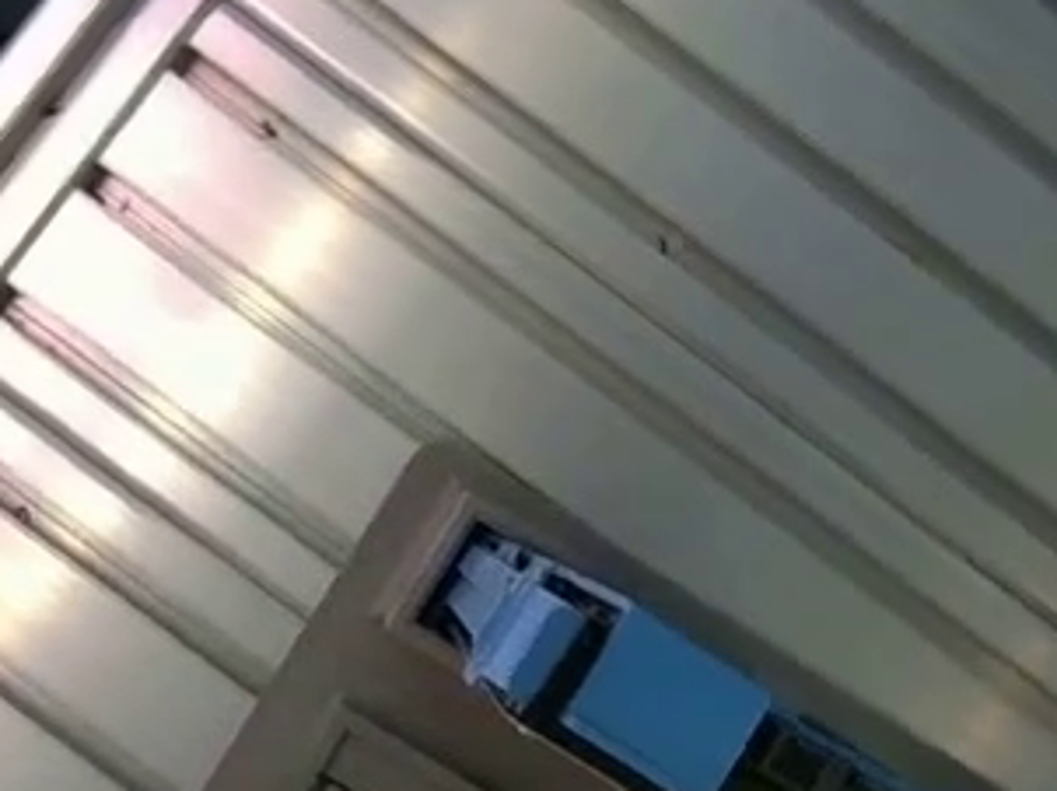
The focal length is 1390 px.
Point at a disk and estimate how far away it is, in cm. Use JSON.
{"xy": [670, 712], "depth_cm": 20.9}
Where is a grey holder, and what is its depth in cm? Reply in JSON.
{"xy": [376, 729], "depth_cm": 34.7}
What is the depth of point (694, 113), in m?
0.374
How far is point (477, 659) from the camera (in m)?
0.215
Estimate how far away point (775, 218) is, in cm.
37.5
